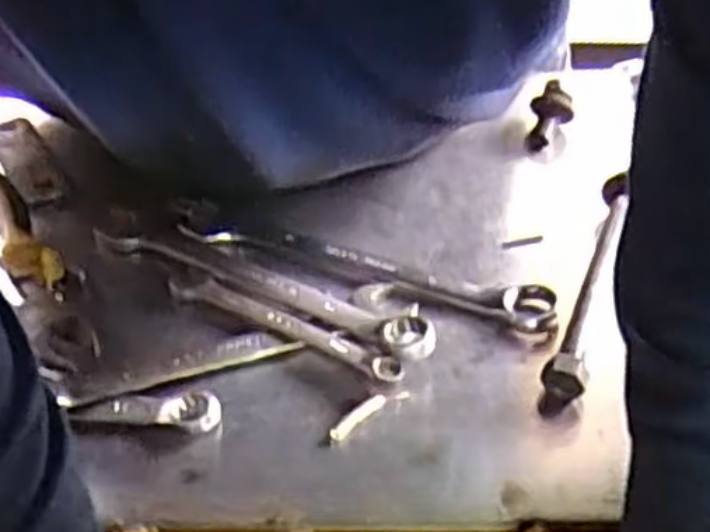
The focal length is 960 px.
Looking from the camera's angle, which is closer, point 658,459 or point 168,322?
point 658,459

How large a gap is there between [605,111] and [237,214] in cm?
24.7

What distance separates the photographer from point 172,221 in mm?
465

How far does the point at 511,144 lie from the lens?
1.897 feet

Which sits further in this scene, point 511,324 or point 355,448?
point 511,324

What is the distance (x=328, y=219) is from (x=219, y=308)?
3.10 inches

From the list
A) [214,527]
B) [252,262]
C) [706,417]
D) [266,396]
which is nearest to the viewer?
[706,417]

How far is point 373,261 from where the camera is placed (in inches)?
17.34

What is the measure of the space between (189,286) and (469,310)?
12.4 centimetres

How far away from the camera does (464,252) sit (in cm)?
45.7

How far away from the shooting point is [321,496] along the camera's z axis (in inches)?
13.81

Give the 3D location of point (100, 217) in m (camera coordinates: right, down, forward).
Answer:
(-0.122, -0.023, 0.459)

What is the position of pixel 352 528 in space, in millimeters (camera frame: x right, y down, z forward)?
(-1, 94, 342)

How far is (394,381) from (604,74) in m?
0.285

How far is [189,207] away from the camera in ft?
1.520

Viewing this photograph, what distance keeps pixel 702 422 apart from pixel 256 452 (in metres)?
0.163

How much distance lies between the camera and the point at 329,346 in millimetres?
397

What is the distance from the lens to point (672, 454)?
29.1 cm

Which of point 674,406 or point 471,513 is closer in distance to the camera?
point 674,406

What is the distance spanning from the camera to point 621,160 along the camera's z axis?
1.863ft

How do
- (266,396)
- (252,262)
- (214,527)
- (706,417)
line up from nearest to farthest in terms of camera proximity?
1. (706,417)
2. (214,527)
3. (266,396)
4. (252,262)

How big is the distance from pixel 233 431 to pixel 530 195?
0.281 metres

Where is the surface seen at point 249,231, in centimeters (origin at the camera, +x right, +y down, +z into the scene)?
(-4.9, -1.6, 45.0)
